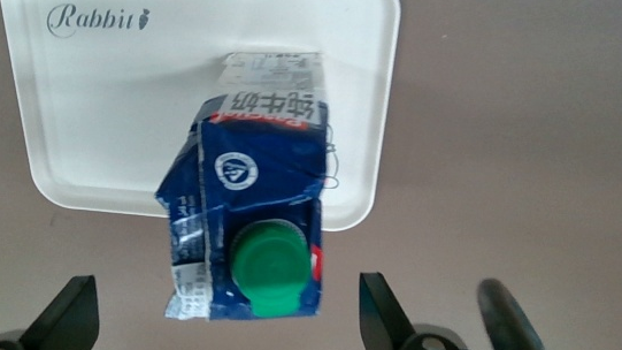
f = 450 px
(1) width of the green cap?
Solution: 3.1 centimeters
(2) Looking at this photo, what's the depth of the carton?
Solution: 17.3 centimeters
